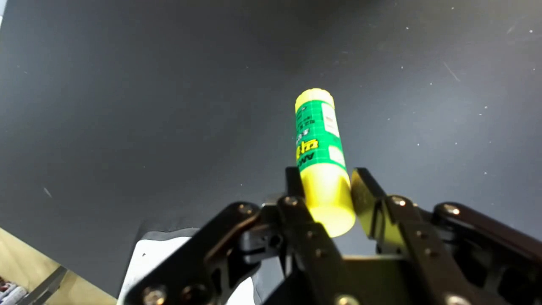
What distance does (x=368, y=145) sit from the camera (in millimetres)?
330

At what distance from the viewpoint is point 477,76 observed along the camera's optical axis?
0.950 feet

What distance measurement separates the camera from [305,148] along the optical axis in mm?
181

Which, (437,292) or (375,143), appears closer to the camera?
(437,292)

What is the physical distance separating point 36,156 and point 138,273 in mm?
203

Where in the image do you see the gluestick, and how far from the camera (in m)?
(317, 131), 0.187 m

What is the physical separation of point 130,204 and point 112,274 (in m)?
0.134

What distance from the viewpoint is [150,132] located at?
1.195ft

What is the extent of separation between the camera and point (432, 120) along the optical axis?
12.21 inches

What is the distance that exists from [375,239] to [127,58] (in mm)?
317

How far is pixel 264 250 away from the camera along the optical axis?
0.120 metres

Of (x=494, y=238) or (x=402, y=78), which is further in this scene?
(x=402, y=78)

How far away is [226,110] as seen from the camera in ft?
1.112

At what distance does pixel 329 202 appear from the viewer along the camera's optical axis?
0.498ft

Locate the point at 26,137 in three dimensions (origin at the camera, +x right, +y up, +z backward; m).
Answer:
(-0.313, 0.021, -0.397)

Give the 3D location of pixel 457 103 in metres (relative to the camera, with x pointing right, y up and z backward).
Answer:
(0.179, 0.049, -0.301)

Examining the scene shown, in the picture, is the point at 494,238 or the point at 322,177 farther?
the point at 322,177

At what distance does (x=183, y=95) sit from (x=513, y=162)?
348 millimetres
